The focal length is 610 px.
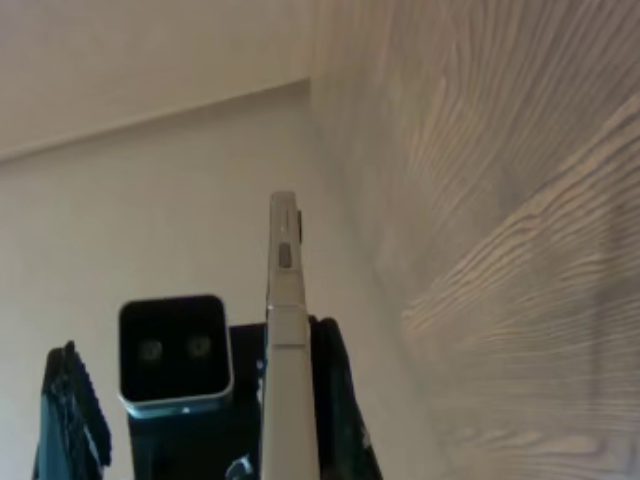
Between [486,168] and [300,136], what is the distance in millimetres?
579

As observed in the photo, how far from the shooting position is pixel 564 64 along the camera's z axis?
320 mm

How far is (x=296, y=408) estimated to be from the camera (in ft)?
0.274

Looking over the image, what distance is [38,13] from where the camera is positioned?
0.634 metres

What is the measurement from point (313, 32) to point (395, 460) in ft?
1.955

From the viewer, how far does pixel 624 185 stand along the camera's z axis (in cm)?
30.2

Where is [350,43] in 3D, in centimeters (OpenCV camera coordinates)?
(3.2, -21.0, 66.4)

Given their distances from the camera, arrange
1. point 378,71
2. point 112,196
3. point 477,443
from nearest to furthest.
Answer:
point 378,71 → point 477,443 → point 112,196

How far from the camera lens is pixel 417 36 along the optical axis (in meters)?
0.490

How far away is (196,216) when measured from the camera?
36.54 inches

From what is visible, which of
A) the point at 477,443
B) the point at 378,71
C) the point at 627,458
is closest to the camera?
the point at 627,458

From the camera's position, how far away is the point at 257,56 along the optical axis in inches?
32.62

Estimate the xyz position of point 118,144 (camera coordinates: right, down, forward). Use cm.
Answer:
(-31.7, -15.0, 95.1)

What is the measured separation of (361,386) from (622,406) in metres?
0.534

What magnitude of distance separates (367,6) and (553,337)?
13.84 inches

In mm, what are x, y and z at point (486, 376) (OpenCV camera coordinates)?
(160, 132, 578)

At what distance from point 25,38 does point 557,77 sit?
57.1 cm

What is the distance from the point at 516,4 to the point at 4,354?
78.9 centimetres

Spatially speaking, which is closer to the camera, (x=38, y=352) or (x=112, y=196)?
(x=38, y=352)

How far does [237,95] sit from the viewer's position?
91.1cm

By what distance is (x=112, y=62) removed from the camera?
0.746 metres

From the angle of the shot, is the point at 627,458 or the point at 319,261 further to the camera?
the point at 319,261

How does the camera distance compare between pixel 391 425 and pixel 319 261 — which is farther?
pixel 319 261
